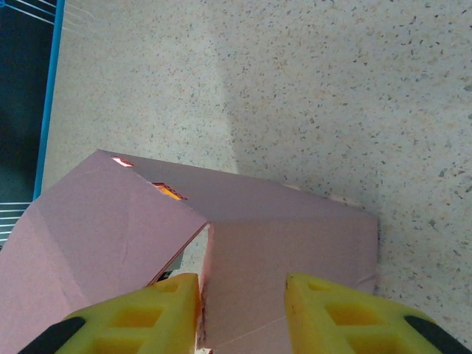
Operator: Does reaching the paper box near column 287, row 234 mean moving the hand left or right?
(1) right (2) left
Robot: (1) right
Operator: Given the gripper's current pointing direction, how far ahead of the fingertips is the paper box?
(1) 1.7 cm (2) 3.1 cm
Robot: (2) 3.1 cm
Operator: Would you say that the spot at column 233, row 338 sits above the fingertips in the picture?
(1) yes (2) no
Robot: (2) no
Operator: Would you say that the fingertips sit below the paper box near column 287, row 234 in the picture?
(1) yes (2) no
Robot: (1) yes
